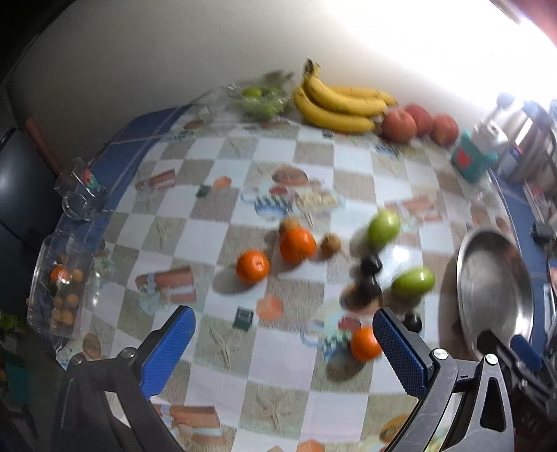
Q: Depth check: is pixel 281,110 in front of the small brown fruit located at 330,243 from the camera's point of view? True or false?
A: False
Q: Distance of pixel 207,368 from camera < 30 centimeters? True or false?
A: True
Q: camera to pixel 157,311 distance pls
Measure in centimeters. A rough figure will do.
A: The estimated depth of pixel 157,311 from the camera is 23 centimeters.
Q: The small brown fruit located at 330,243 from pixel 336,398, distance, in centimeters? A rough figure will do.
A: Measured point to point, the small brown fruit located at 330,243 and pixel 336,398 are 18 centimeters apart.
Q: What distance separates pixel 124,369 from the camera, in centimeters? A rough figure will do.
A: The camera is separated from pixel 124,369 by 5 centimeters.
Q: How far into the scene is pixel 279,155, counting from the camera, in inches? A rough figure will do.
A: Measured from the camera, pixel 279,155 is 13 inches away.
